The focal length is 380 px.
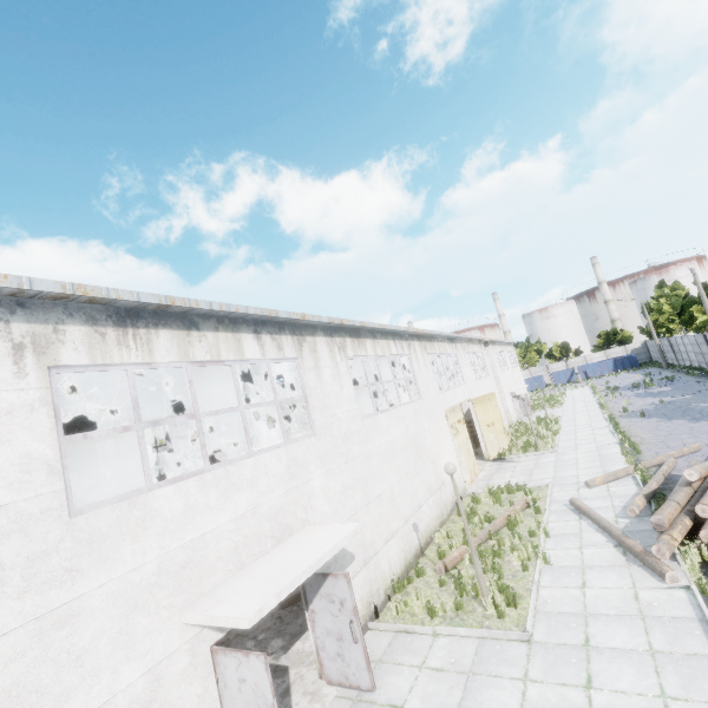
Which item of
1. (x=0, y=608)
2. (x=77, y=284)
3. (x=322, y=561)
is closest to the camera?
(x=0, y=608)

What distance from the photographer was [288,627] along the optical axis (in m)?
10.3

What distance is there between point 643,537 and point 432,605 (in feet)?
20.3

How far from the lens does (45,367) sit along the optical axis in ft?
17.2

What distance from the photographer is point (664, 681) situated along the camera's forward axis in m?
5.98

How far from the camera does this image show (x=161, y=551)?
5839mm

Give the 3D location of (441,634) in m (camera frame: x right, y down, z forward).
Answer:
(1.97, 6.27, 8.46)

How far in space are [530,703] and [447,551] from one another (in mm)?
5825

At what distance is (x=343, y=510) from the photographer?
9.88m

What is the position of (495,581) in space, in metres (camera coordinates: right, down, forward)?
(3.53, 5.69, 9.45)

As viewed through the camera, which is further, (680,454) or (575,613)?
(680,454)

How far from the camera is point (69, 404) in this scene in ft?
52.4

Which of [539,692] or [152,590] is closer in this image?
[152,590]

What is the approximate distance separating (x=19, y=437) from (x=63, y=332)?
1.56 meters

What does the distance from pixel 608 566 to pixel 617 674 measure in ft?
11.7

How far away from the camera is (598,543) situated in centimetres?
1048

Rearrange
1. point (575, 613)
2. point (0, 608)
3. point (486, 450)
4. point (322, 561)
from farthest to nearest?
point (486, 450)
point (575, 613)
point (322, 561)
point (0, 608)

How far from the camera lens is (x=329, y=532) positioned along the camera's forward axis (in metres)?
7.71

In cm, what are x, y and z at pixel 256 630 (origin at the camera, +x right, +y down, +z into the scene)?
(-269, 767, 1051)

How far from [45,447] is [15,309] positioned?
6.28ft

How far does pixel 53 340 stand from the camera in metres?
5.43

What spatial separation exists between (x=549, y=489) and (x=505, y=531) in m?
4.63

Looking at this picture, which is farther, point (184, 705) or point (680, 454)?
point (680, 454)
